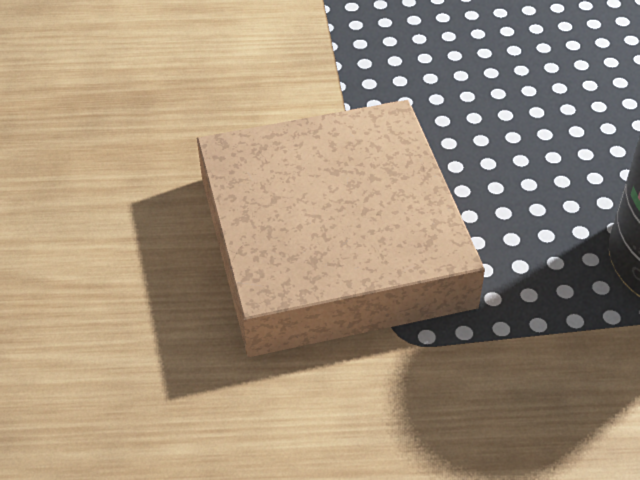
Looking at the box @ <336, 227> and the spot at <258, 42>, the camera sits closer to the box @ <336, 227>.
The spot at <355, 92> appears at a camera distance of 609 mm.
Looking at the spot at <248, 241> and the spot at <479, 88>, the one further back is the spot at <479, 88>.
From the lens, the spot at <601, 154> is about 577 mm away.
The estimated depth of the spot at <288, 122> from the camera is 550 mm.
